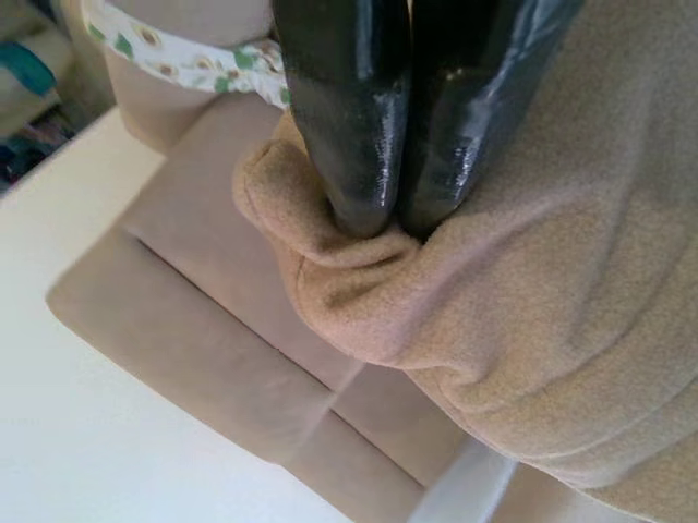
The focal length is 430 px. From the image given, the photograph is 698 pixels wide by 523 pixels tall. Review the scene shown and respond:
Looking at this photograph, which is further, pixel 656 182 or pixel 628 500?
pixel 628 500

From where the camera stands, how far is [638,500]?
0.130 metres

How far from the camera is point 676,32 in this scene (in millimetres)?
92

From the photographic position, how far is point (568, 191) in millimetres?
90

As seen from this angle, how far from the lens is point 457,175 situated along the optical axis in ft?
0.227

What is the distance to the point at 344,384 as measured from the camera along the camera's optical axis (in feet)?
2.922

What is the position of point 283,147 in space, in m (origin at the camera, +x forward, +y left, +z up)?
(0.086, 0.013, 0.023)

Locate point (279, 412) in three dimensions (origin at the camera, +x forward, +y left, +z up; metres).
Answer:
(0.859, 0.137, -0.291)

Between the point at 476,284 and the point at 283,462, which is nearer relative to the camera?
the point at 476,284

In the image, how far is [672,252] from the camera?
9.9cm

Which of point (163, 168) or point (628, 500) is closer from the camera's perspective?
point (628, 500)

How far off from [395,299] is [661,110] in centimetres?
7.1

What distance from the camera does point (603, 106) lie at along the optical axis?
0.294 feet

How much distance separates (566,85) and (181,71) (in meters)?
0.719

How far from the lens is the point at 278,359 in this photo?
0.864 metres

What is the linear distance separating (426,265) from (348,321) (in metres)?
0.022

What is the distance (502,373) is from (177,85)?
765 mm
